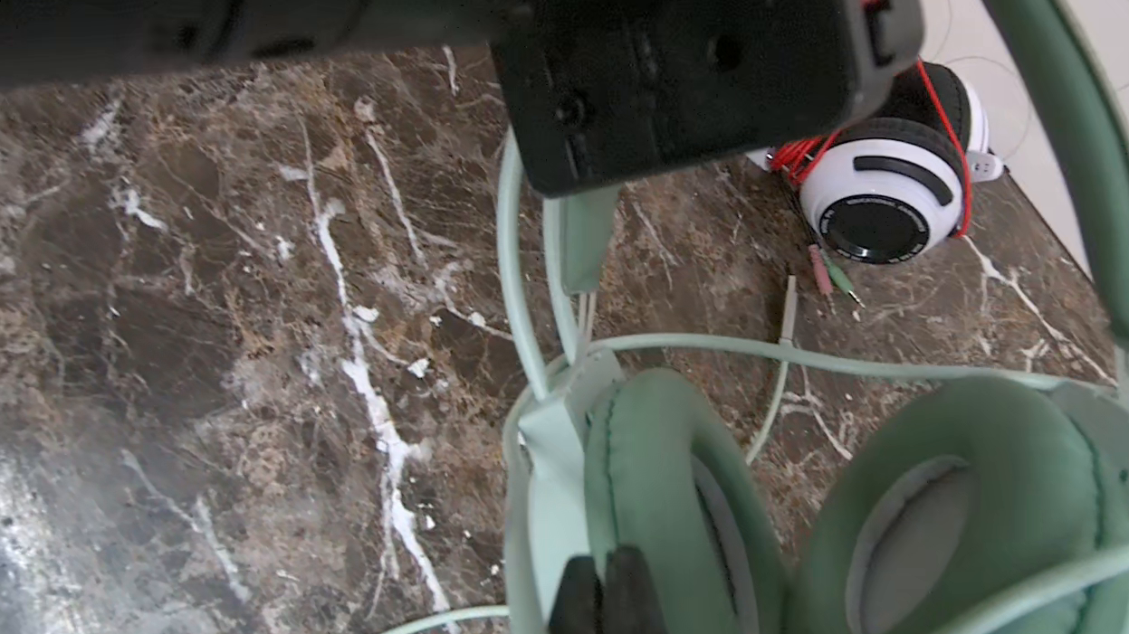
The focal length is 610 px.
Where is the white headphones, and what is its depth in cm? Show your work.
Position in the image: (881, 191)
Endpoints: (834, 249), (980, 100)
Apparent size = √((980 − 834)² + (249 − 100)²) = 209 px
Real size ≈ 13.1 cm
Depth = focal length × real size / apparent size = 610 × 13.1 / 209 = 38.2 cm
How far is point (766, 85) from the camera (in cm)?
8.2
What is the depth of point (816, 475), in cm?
37.4
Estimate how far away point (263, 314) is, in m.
0.307
